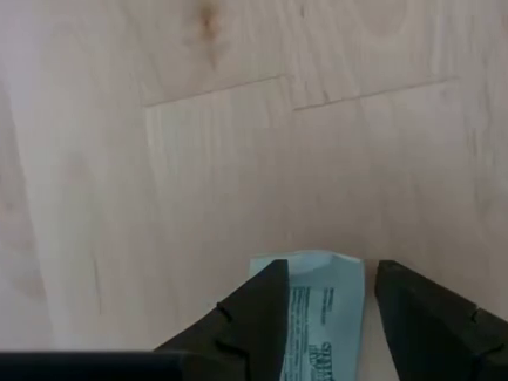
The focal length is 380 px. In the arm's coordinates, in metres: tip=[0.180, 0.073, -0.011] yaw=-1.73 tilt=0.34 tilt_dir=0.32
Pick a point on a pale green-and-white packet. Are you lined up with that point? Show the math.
Pale green-and-white packet: at (316, 337)
Going straight down, the gripper lands at: (332, 275)
Offset right in the image ≈ -0.004 m
Offset up in the image ≈ -0.018 m
Image right, in the arm's axes = (cos(yaw), sin(yaw)) = (cos(-1.73), sin(-1.73)) = (-0.159, -0.987)
Image up, in the arm's axes = (-sin(yaw), cos(yaw)) = (0.987, -0.159)
Move = offset right × image right + offset up × image up = -0.004 × (-0.159, -0.987) + (-0.018) × (0.987, -0.159) = (-0.017, 0.007) m
Target = tip + move = (0.180, 0.073) + (-0.017, 0.007) = (0.163, 0.080) m
Length of the move = √((-0.017)² + 0.007²) = 0.018 m
Lined up (within 0.02 m)? 0.018 < 0.02, so yes
